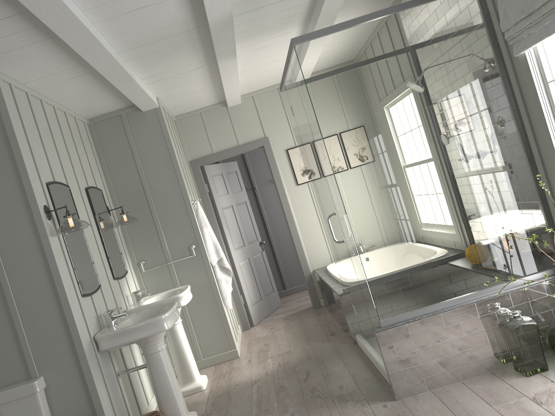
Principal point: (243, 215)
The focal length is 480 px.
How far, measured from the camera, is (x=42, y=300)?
3.15 metres

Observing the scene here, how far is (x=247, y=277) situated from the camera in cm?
613

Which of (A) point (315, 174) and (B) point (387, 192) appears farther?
(A) point (315, 174)

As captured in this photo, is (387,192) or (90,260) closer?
(387,192)

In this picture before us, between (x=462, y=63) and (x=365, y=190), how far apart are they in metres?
1.00

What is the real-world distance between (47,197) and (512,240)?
10.1ft

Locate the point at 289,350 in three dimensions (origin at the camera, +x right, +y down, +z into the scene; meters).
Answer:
(0.43, 1.30, 4.62)

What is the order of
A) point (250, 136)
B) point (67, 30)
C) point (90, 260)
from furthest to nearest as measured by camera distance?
point (250, 136) → point (90, 260) → point (67, 30)

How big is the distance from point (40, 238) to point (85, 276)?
0.51 m

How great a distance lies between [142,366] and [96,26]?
238cm

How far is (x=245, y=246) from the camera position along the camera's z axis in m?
6.27

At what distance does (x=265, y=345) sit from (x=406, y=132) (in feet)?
9.43

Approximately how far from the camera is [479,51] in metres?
2.99

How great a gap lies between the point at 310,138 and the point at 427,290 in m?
1.30

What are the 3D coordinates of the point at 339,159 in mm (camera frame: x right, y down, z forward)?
(602, -353, 3016)

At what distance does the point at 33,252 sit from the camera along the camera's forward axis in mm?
3147

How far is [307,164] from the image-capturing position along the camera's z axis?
401cm

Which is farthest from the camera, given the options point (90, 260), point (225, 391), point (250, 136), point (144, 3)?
point (250, 136)

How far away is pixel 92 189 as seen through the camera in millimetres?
4323

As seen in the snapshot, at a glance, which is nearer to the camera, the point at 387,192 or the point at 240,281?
the point at 387,192

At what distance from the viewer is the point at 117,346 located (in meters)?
3.53

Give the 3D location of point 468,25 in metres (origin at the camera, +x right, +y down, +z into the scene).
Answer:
(1.40, -1.19, 2.99)

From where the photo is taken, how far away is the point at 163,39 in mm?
3482
